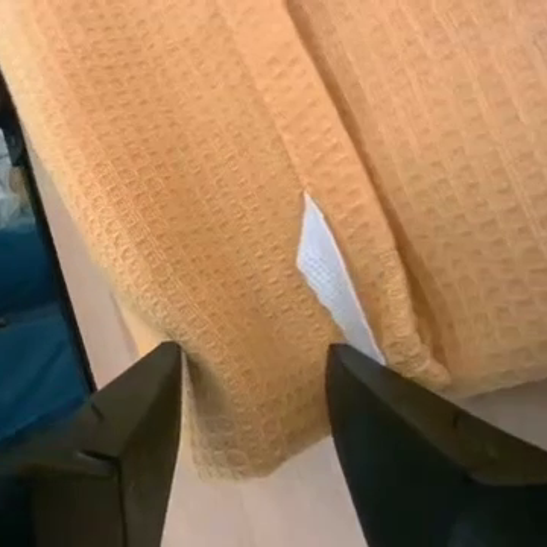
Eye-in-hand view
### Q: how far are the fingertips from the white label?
The white label is 0.024 metres away.

